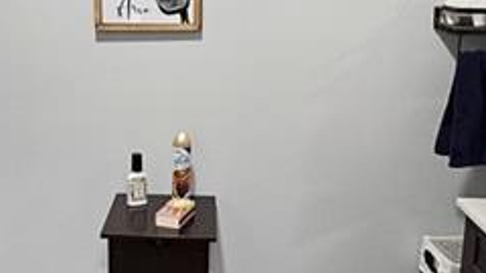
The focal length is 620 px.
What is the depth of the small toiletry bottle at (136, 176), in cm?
187.6
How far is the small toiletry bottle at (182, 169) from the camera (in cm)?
188.3
